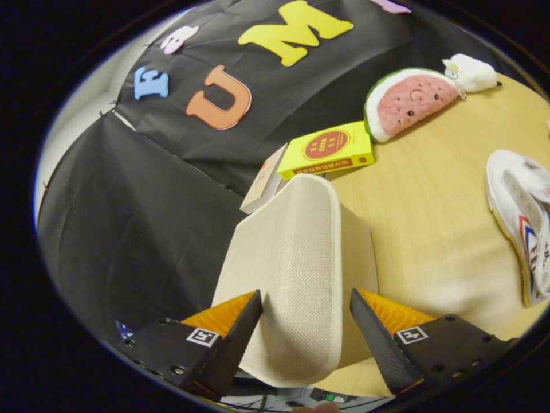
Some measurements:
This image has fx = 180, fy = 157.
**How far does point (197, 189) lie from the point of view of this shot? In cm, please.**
96cm

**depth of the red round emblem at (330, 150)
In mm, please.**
437mm

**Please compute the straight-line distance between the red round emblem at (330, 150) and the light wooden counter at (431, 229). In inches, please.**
13in

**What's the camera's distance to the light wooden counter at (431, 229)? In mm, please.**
193mm

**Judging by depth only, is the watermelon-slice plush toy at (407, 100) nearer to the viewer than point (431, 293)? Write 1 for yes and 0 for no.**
0

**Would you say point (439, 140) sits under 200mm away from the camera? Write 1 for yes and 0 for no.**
0

